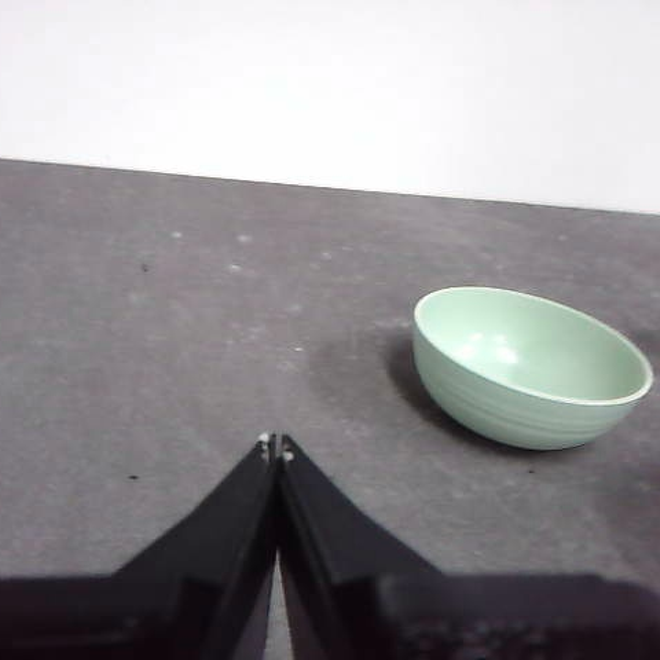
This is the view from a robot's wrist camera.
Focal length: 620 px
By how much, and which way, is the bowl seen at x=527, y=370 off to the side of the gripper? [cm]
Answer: Around 17.1 centimeters to the right.
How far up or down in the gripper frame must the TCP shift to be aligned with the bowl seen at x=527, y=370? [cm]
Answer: You'd move 10.2 centimeters down.
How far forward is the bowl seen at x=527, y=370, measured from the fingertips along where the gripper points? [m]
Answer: Estimated 0.274 meters.
